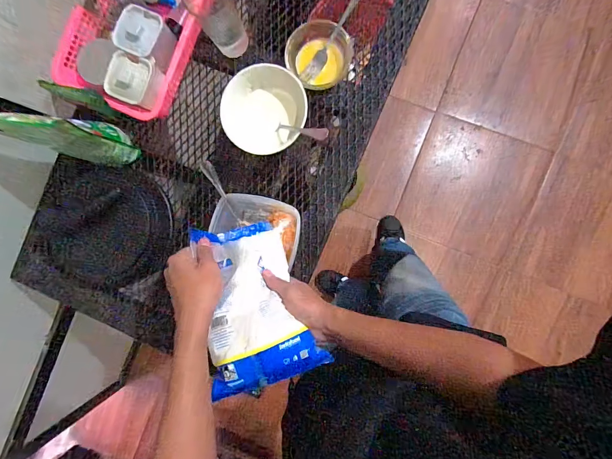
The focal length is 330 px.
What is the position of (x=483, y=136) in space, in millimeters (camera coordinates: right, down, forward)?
(707, -371, 1315)

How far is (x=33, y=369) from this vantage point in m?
0.90

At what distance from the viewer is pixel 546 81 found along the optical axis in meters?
1.28

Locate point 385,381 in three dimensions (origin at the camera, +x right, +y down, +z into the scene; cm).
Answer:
(9.4, 17.8, 38.7)

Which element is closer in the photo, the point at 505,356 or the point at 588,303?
the point at 505,356

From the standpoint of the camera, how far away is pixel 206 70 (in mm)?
669

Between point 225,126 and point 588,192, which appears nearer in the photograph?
point 225,126

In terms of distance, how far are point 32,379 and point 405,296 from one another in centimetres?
101.8

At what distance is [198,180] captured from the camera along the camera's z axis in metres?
0.68

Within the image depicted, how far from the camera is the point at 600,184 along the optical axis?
1.29 m

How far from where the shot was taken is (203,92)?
674 millimetres

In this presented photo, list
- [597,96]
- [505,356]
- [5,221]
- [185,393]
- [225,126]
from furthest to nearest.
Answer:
1. [597,96]
2. [5,221]
3. [225,126]
4. [185,393]
5. [505,356]

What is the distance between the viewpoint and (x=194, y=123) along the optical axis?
679mm

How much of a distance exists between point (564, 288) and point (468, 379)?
50.41 inches

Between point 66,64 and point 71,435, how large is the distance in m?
1.72

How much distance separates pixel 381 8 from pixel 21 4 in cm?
63.6

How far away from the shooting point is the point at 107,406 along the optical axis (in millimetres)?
1563

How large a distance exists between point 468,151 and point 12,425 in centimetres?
174.2

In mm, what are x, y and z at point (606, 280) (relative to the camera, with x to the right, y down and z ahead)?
(1163, 197, 1277)

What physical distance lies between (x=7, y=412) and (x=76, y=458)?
28.54 inches

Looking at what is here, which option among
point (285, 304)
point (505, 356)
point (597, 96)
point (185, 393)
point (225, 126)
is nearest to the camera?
point (505, 356)

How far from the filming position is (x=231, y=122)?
58.9 centimetres

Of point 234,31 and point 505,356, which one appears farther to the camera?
point 234,31
